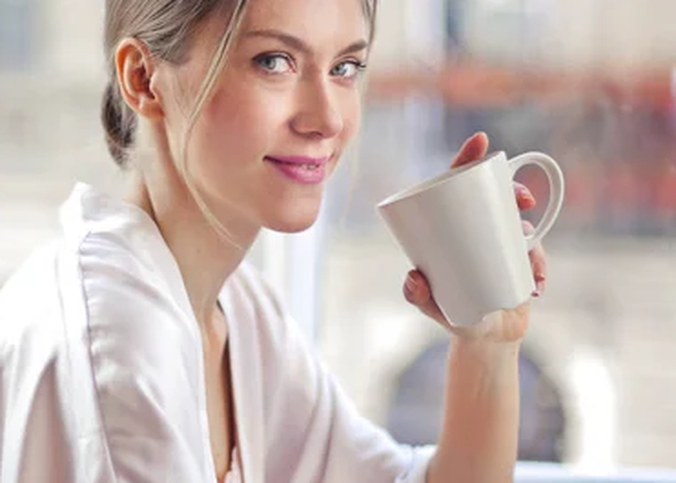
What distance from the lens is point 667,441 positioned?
150 centimetres

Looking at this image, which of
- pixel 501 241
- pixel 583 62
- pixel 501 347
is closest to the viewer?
pixel 501 241

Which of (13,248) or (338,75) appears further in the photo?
(13,248)

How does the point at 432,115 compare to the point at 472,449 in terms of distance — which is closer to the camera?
the point at 472,449

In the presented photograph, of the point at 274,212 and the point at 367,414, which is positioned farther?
the point at 367,414

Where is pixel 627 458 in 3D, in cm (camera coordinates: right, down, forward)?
(36, 27, 151)

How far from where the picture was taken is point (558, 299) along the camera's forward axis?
151 cm

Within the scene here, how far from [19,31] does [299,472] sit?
71 centimetres

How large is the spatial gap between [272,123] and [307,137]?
3cm

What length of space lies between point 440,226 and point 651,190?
0.61 metres

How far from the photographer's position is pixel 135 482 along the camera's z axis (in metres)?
0.85

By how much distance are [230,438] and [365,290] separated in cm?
41

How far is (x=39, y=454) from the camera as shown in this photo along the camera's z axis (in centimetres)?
87

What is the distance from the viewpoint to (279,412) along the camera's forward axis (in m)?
1.20

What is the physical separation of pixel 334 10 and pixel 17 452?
0.42 m

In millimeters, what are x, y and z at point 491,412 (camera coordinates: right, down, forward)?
(145, 163, 1132)

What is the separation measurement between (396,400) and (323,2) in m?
0.71

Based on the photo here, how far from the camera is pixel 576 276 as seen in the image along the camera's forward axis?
1499mm

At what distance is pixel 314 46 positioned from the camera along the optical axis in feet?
3.09

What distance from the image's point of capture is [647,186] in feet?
4.71

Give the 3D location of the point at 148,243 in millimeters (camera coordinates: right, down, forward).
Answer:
(-158, 2, 983)

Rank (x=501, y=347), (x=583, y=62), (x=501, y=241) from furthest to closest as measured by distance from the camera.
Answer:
(x=583, y=62)
(x=501, y=347)
(x=501, y=241)

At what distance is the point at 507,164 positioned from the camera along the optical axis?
923mm
